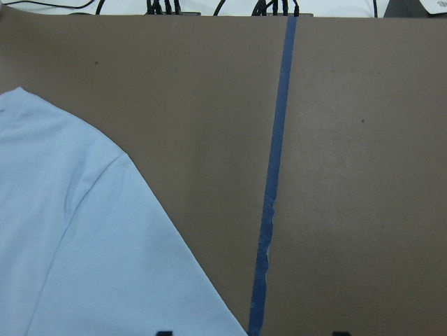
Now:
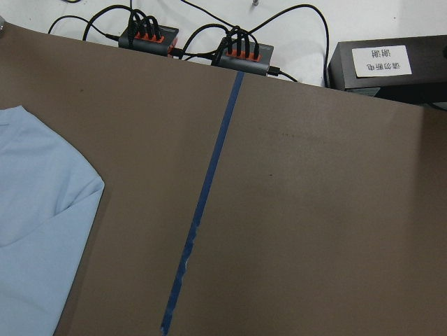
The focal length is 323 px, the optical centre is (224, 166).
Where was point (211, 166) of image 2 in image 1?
[278, 122]
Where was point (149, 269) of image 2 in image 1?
[212, 268]
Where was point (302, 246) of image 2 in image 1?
[435, 207]
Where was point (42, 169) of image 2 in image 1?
[48, 154]
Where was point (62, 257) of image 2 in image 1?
[78, 268]
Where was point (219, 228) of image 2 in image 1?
[306, 198]
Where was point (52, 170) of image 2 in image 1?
[61, 154]
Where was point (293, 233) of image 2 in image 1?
[417, 191]
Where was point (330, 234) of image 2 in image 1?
out of view
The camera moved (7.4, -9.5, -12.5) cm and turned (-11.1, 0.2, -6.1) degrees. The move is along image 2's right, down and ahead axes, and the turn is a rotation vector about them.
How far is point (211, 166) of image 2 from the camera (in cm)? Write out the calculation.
Same point in image 1: (278, 122)
Lens distortion: small
Without the rotation = (278, 122) rotated by (11.1, -0.2, 6.1) degrees = (287, 62)
Disparity in y = 62 - 166 = -104 px
Pixels from centre = 62 - 166 = -104 px
Depth = (focal length * move down - pixels from centre * move ahead) / disparity = (323 * (-9.5) - (-104) * (-12.5)) / (-104) = (-3068.5 - 1300) / (-104) = -4368.5 / (-104) = 42.0 cm
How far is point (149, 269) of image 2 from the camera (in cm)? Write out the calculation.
Same point in image 1: (212, 268)
Lens distortion: small
Without the rotation = (212, 268) rotated by (11.1, -0.2, 6.1) degrees = (204, 201)
Disparity in y = 201 - 269 = -68 px
Pixels from centre = 201 - 166 = 35 px
Depth = (focal length * move down - pixels from centre * move ahead) / disparity = (323 * (-9.5) - 35 * (-12.5)) / (-68) = (-3068.5 - (-437.5)) / (-68) = -2631 / (-68) = 38.7 cm
